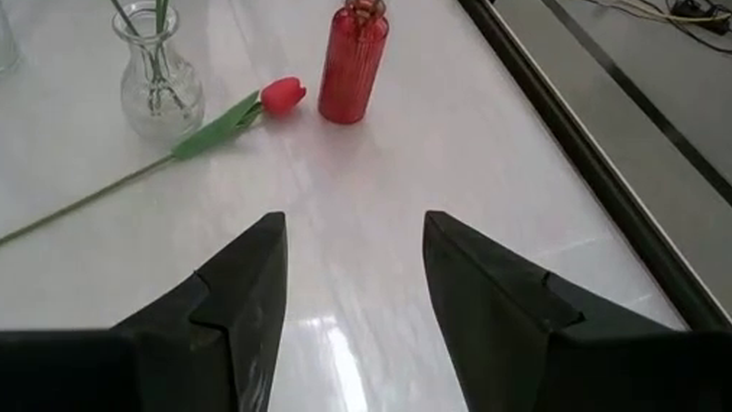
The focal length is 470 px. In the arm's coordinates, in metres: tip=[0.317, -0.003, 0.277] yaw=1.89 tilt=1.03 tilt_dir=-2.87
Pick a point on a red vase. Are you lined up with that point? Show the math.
Red vase: pixel (358, 36)
Where the gripper would land if lowered straight down: below the image
Error right in the image ≈ 0.040 m
Error up in the image ≈ 0.278 m
Image right, in the arm's axes = (cos(yaw), sin(yaw)) = (cos(1.89), sin(1.89)) = (-0.314, 0.949)
Image up, in the arm's axes = (-sin(yaw), cos(yaw)) = (-0.949, -0.314)
Move = error right · image right + error up · image up = 0.040 · (-0.314, 0.949) + 0.278 · (-0.949, -0.314) = (-0.276, -0.049) m
New position = tip + move = (0.317, -0.003) + (-0.276, -0.049) = (0.041, -0.052) m
Distance to move = √((-0.276)² + (-0.049)²) = 0.280 m
Lined up (within 0.02 m)? 0.280 ≥ 0.02, so no
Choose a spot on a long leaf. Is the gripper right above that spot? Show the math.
Long leaf: pixel (236, 120)
Where the gripper would land if lowered straight down: below the image
Error right in the image ≈ -0.066 m
Error up in the image ≈ 0.256 m
Image right, in the arm's axes = (cos(yaw), sin(yaw)) = (cos(1.89), sin(1.89)) = (-0.314, 0.949)
Image up, in the arm's axes = (-sin(yaw), cos(yaw)) = (-0.949, -0.314)
Move = error right · image right + error up · image up = -0.066 · (-0.314, 0.949) + 0.256 · (-0.949, -0.314) = (-0.222, -0.143) m
New position = tip + move = (0.317, -0.003) + (-0.222, -0.143) = (0.095, -0.146) m
Distance to move = √((-0.222)² + (-0.143)²) = 0.264 m
Lined up (within 0.02 m)? 0.264 ≥ 0.02, so no
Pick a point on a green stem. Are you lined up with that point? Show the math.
Green stem: pixel (165, 159)
Where the gripper would land if lowered straight down: below the image
Error right in the image ≈ -0.132 m
Error up in the image ≈ 0.224 m
Image right, in the arm's axes = (cos(yaw), sin(yaw)) = (cos(1.89), sin(1.89)) = (-0.314, 0.949)
Image up, in the arm's axes = (-sin(yaw), cos(yaw)) = (-0.949, -0.314)
Move = error right · image right + error up · image up = -0.132 · (-0.314, 0.949) + 0.224 · (-0.949, -0.314) = (-0.171, -0.196) m
New position = tip + move = (0.317, -0.003) + (-0.171, -0.196) = (0.146, -0.199) m
Distance to move = √((-0.171)² + (-0.196)²) = 0.260 m
Lined up (within 0.02 m)? 0.260 ≥ 0.02, so no
